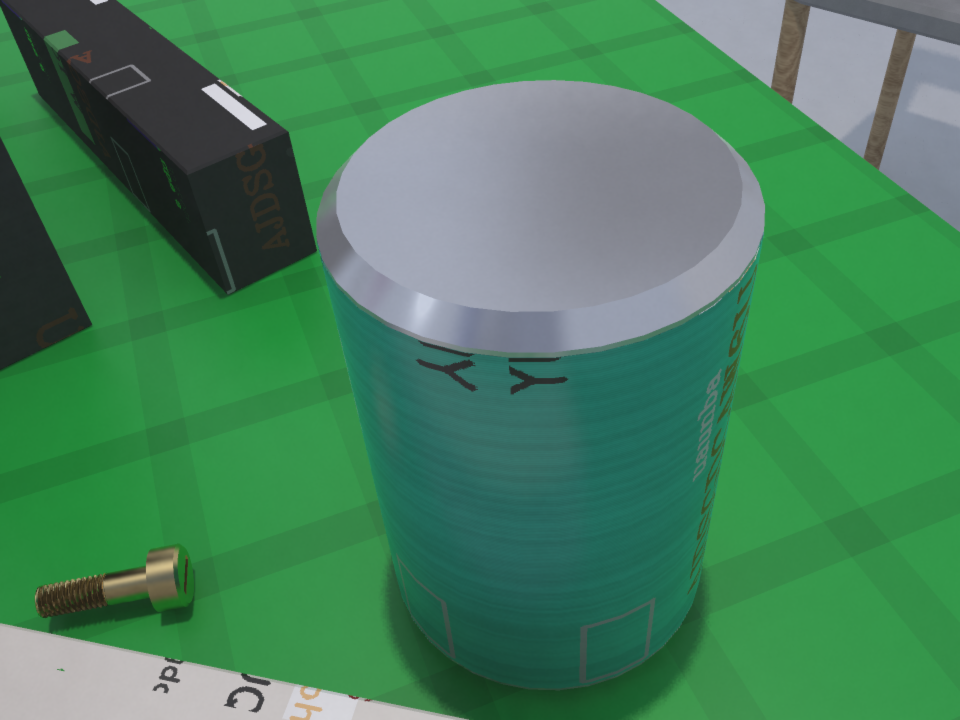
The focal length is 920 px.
How much further from the camera does the box at (170, 135) appear to be than the bolt at (125, 586)?
A: 0.150 meters
B: 0.073 meters
C: 0.305 meters
D: 0.036 meters

B

For this image, determine the depth of the can at (544, 364).
A: 0.083 meters
B: 0.129 meters
C: 0.316 meters
D: 0.202 meters

B

I'd like the distance from the camera to the spot at pixel (584, 174).
A: 0.652 meters
B: 0.151 meters
C: 1.356 meters
D: 0.314 meters

B

Please identify which of the spot at pixel (392, 157) and the spot at pixel (86, 130) is nearest the camera.
A: the spot at pixel (86, 130)
B: the spot at pixel (392, 157)

B

Could you tell me how far apart the bolt at (125, 586) and the box at (170, 135) really are?
A: 0.145 meters
B: 0.289 meters

A

